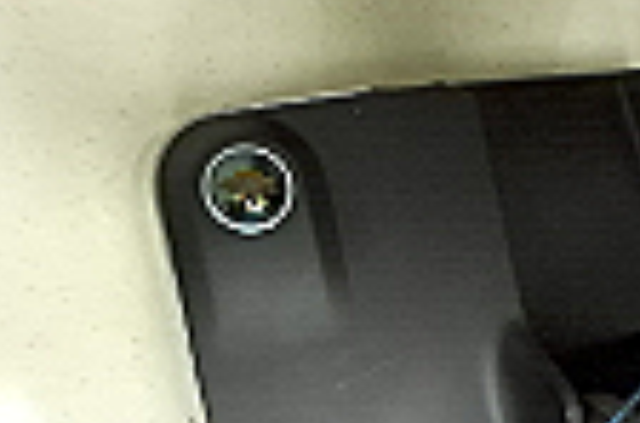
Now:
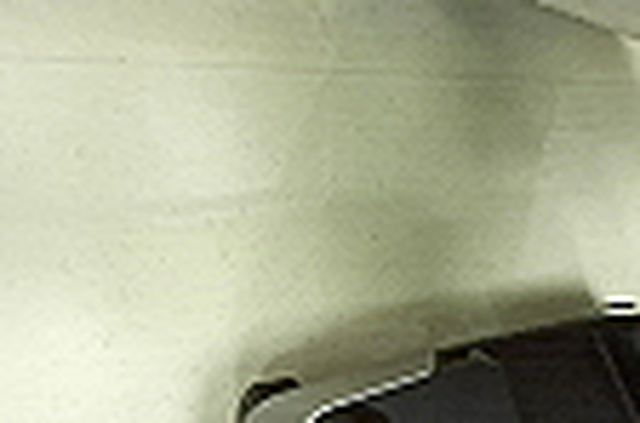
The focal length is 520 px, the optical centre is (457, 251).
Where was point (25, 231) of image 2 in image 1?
out of view
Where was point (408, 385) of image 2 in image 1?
[335, 99]
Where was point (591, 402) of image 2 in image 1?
[598, 171]
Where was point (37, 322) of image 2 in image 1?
out of view
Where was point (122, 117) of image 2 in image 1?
out of view
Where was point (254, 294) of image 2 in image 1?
[189, 26]
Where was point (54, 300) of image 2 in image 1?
out of view
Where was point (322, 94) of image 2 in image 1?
out of view
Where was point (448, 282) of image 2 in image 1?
[445, 41]
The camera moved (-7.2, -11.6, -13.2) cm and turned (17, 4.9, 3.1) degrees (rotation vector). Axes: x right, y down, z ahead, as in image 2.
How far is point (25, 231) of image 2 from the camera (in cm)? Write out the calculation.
Match in image 1: out of view, so can't triangulate
Depth by eye: about 62.3 cm
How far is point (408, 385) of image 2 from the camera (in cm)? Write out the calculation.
Match in image 1: (335, 99)
Lens distortion: small
With the camera's turn undone = (335, 99) rotated by (-17, -4.9, -3.1) degrees = (289, 264)
Parallax in y = 264 - 385 = -121 px
Pixels from centre = 264 - 251 = 13 px
Depth = (focal length * move down - pixels from centre * move ahead) / parallax = (520 * (-11.6) - 13 * (-13.2)) / (-121) = (-6032 - (-171.6)) / (-121) = -5860.4 / (-121) = 48.4 cm
